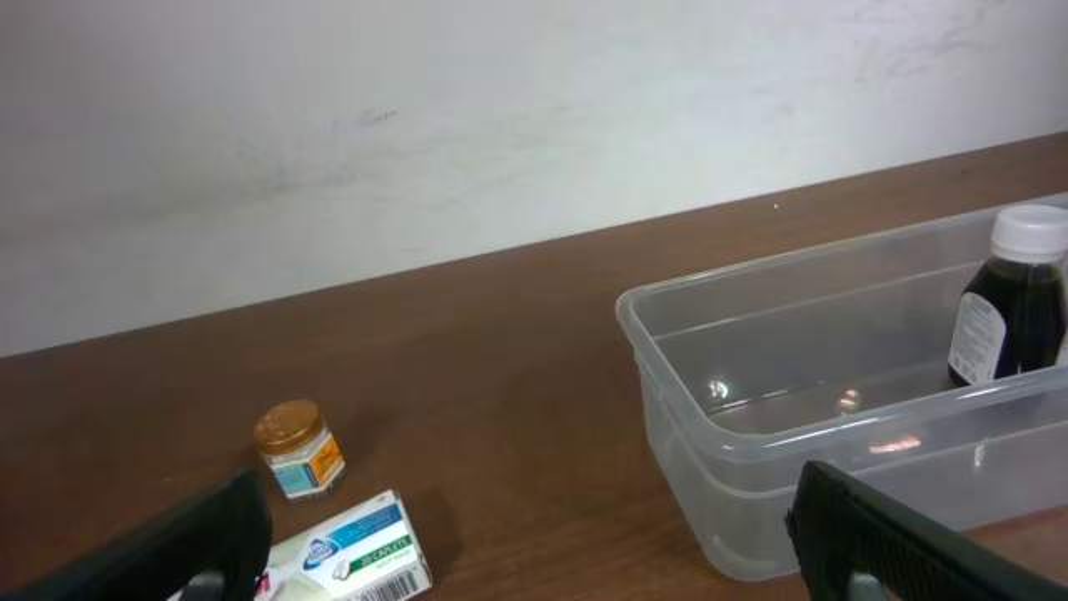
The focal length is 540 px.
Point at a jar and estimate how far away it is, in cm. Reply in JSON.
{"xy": [291, 433], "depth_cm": 31.5}
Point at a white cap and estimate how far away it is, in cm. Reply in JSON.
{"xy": [1028, 239], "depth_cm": 26.9}
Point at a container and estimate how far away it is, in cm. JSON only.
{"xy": [791, 343], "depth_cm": 33.5}
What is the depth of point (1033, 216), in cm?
27.2
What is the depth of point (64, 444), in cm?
42.2
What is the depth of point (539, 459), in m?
0.336
